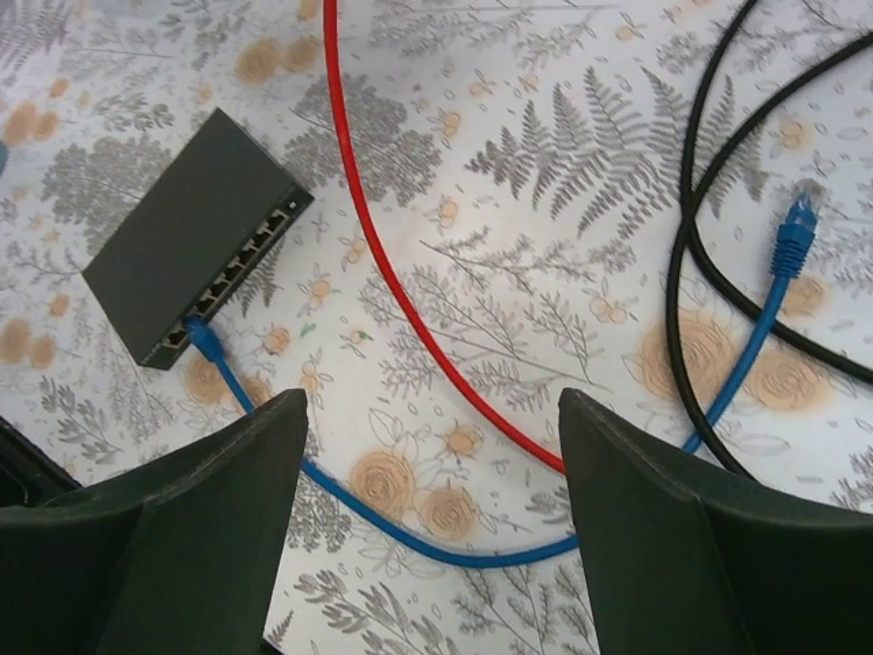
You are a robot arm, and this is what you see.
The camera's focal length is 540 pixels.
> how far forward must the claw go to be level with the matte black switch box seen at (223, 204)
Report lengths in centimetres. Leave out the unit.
20.8
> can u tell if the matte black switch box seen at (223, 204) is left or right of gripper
left
